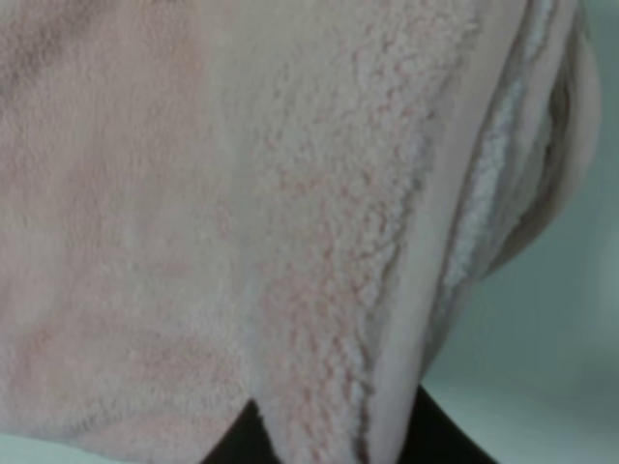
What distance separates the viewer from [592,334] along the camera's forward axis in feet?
0.77

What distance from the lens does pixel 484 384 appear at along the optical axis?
23.8 centimetres

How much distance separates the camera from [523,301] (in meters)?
0.23

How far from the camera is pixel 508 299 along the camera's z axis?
9.17 inches

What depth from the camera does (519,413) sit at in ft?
0.77

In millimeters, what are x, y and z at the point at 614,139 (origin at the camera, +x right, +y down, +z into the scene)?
(117, -37, 224)

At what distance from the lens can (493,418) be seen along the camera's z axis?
9.54 inches

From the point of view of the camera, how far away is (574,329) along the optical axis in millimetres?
234

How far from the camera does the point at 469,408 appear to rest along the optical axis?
0.795 feet

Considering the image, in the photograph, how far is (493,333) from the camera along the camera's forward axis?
235 millimetres
